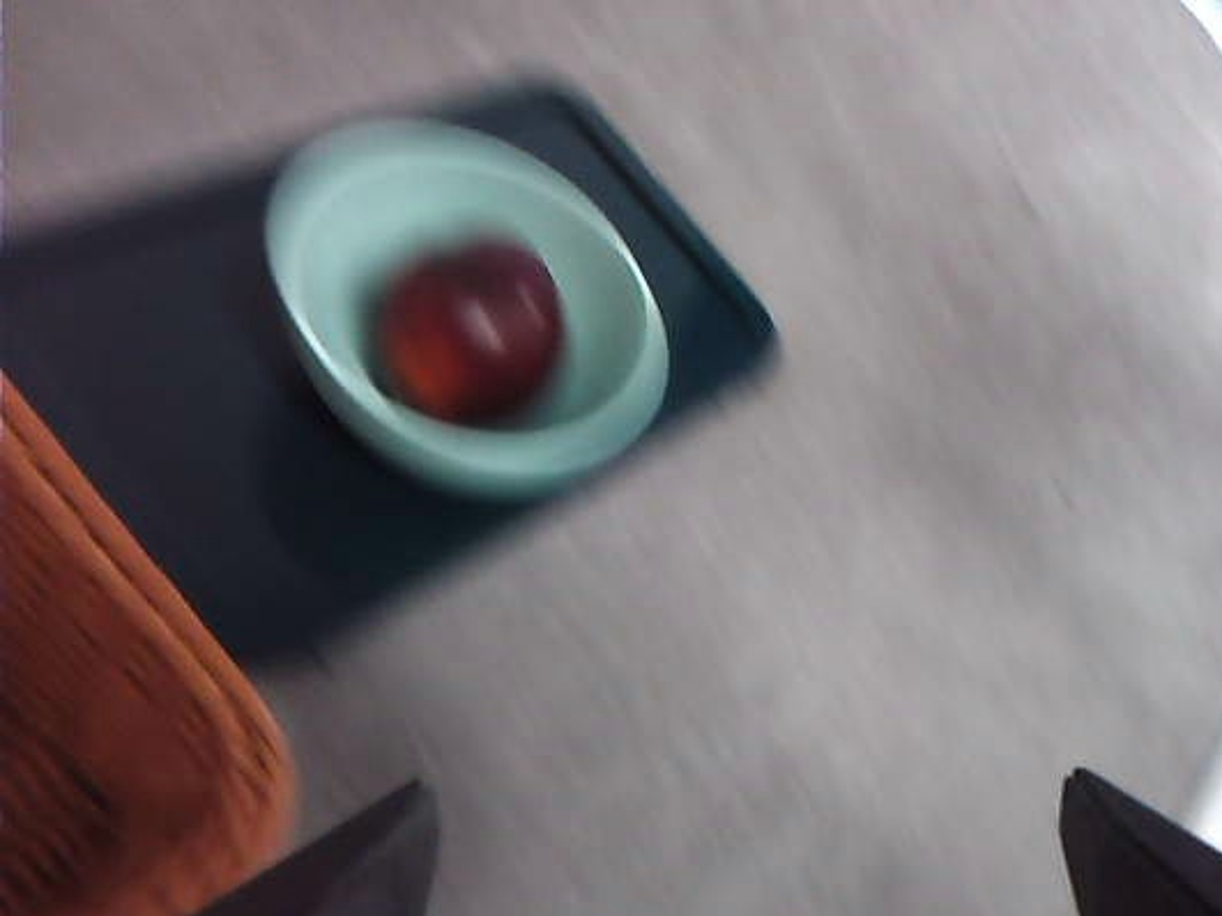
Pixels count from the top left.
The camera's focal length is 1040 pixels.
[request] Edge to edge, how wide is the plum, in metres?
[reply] Around 0.062 metres.
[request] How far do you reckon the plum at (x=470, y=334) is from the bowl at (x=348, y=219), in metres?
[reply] Around 0.059 metres.
